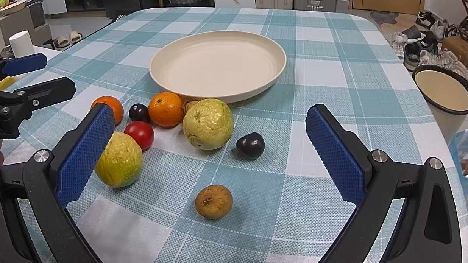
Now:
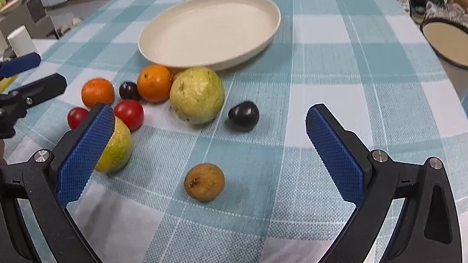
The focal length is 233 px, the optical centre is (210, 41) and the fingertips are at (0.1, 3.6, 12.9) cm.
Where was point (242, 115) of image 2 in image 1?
[249, 145]
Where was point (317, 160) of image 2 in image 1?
[315, 187]
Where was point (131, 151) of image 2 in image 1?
[141, 170]
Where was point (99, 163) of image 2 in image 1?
[112, 178]
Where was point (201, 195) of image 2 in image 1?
[212, 213]
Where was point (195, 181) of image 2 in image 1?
[208, 200]
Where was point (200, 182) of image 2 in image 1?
[212, 202]
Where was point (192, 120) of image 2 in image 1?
[203, 146]
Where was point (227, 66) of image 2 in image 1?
[236, 100]
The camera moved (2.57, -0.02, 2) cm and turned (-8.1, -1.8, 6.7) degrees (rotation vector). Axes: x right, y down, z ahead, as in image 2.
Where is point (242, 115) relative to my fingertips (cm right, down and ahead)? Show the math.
Same point in image 1: (249, 145)
Lens distortion: too large to triangulate
Depth by eye ≈ 18.9 cm
Right of the camera ≈ 2.7 cm
Down from the camera ≈ 6.2 cm
Offset = (right, down, depth) − fingertips = (2.7, 6.2, 18.9) − (0.1, 3.6, 12.9) = (2.6, 2.6, 6.0) cm
Would closing now pinch that exact spot? no
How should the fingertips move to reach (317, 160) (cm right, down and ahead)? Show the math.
Same point in image 1: (315, 187)
Lens distortion: too large to triangulate
Depth by eye ≈ 15.4 cm
Right of the camera ≈ 8.6 cm
Down from the camera ≈ 9.5 cm
Offset = (right, down, depth) − fingertips = (8.6, 9.5, 15.4) − (0.1, 3.6, 12.9) = (8.5, 5.9, 2.5) cm
Would closing now pinch that exact spot? no
